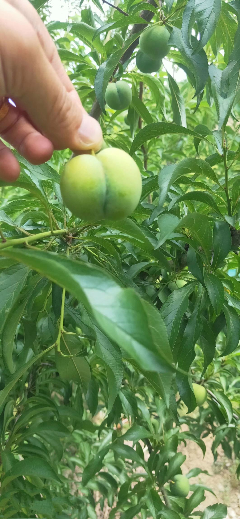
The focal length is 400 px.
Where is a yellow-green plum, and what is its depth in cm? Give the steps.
Location: (102, 185)
Endpoints: (61, 190), (140, 180)
Size in the image = sqrt((140 - 61)**2 + (190 - 180)**2) = 80 px
Actual size ~ 4.0 cm
Depth = focal length * actual size / size in the image = 400 * 4.0 / 80 = 20.0 cm
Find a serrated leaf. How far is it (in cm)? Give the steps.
Location: (177, 103)
Endpoints: (167, 72), (185, 127)
Size in the image = sqrt((185 - 167)**2 + (127 - 72)**2) = 58 px
Actual size ~ 6.5 cm
Depth = focal length * actual size / size in the image = 400 * 6.5 / 58 = 44.8 cm
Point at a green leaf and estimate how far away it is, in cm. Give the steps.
Location: (188, 354)
Endpoints: (188, 411), (200, 294)
Size in the image = sqrt((200 - 188)**2 + (411 - 294)**2) = 118 px
Actual size ~ 9.0 cm
Depth = focal length * actual size / size in the image = 400 * 9.0 / 118 = 30.5 cm
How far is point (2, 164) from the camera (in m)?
0.252
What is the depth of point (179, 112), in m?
0.451
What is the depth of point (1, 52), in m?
0.208
